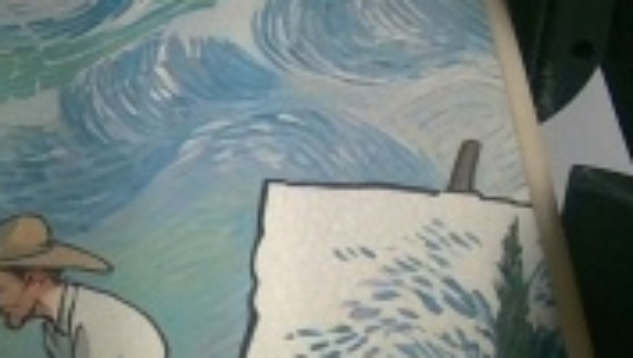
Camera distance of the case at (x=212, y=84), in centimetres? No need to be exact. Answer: Approx. 9 centimetres.
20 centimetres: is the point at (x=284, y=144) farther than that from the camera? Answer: No.
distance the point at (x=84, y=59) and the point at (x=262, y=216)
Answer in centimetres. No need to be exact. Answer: Approx. 3 centimetres.
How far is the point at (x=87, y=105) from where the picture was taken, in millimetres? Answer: Approx. 86 millimetres.
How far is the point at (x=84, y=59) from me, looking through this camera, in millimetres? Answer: Approx. 89 millimetres.
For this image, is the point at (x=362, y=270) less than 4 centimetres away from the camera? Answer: No.
